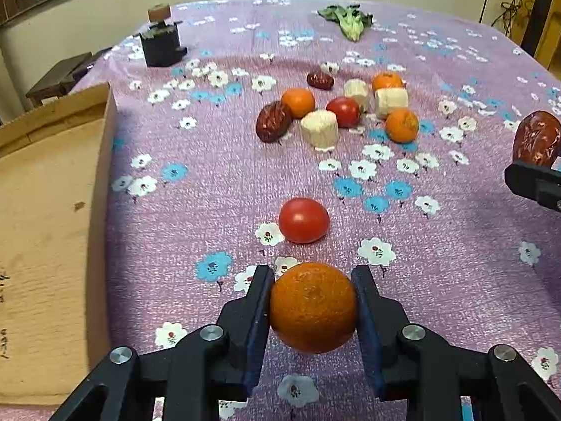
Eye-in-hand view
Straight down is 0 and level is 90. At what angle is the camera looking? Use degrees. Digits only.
39
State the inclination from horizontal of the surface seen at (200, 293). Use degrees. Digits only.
0
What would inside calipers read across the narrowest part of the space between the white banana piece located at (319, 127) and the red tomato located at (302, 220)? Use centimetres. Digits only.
8.1
